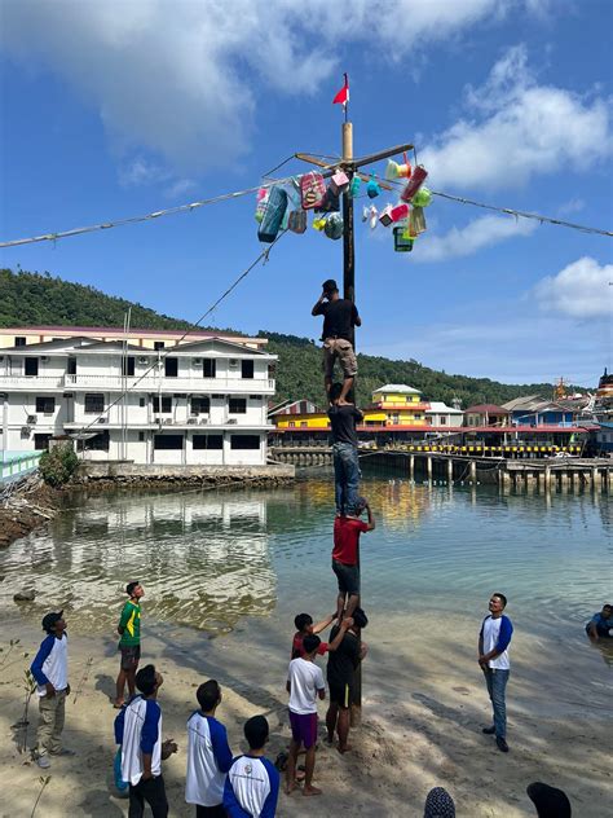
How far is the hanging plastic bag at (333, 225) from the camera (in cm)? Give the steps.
Opposite edges: (333, 213), (333, 240)
Physical span ≈ 40.4 cm
Apparent span = 240 - 213 = 27 px
Focal length ≈ 550 px
Depth = focal length · physical span / apparent span = 550 · 40.4 / 27 = 823.0 cm
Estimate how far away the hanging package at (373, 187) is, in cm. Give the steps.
Opposite edges: (373, 178), (373, 199)
Physical span ≈ 30.2 cm
Apparent span = 199 - 178 = 21 px
Depth = focal length · physical span / apparent span = 550 · 30.2 / 21 = 791.0 cm
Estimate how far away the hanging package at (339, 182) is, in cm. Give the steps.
Opposite edges: (346, 173), (333, 194)
Physical span ≈ 33.2 cm
Apparent span = √((346 - 333)² + (194 - 173)²) = 25 px
Depth = focal length · physical span / apparent span = 550 · 33.2 / 25 = 730.4 cm
